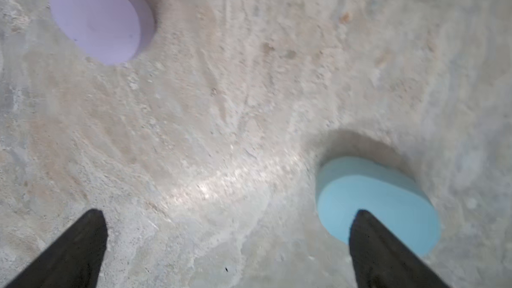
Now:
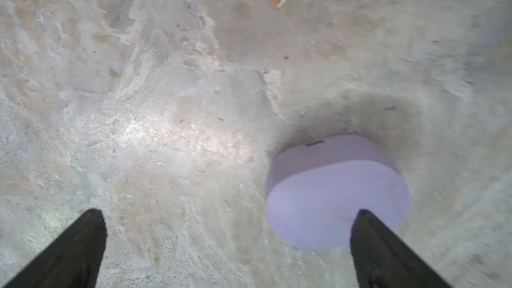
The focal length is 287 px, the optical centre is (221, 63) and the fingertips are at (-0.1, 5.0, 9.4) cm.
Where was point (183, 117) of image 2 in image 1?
[33, 68]
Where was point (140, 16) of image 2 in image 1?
out of view
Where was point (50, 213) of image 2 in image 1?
[11, 197]
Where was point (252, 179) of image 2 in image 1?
[93, 86]
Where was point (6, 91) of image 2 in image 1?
out of view
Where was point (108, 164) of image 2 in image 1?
[18, 133]
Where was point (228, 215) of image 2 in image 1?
[99, 125]
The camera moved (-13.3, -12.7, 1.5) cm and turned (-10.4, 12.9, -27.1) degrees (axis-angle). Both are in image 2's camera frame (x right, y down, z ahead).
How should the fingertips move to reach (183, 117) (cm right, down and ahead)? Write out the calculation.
Match in image 1: (33, 68)
Lens distortion: small
With the camera's turn undone = (33, 68) rotated by (10.4, -12.9, 27.1) degrees = (-49, -114)
Disparity in x = -49 - 183 = -232 px
Pixels from centre = -49 - 221 = -270 px
Depth = (focal length * move right - pixels from centre * move ahead) / disparity = (287 * (-13.3) - (-270) * 1.5) / (-232) = (-3817.1 - (-405)) / (-232) = -3412.1 / (-232) = 14.7 cm
Right of the camera: about -2.0 cm
Down from the camera: about 2.6 cm
Offset = (right, down, depth) - fingertips = (-2.0, 2.6, 14.7) - (-0.1, 5.0, 9.4) = (-1.9, -2.4, 5.3) cm
Is that point where the fingertips would close? no
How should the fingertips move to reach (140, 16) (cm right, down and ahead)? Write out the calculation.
Match in image 1: out of view, so can't triangulate
Depth by eye: about 13.4 cm
Right of the camera: about -3.8 cm
Down from the camera: about -2.0 cm
Offset = (right, down, depth) - fingertips = (-3.8, -2.0, 13.4) - (-0.1, 5.0, 9.4) = (-3.7, -7.0, 4.0) cm
Is that point where the fingertips would close? no
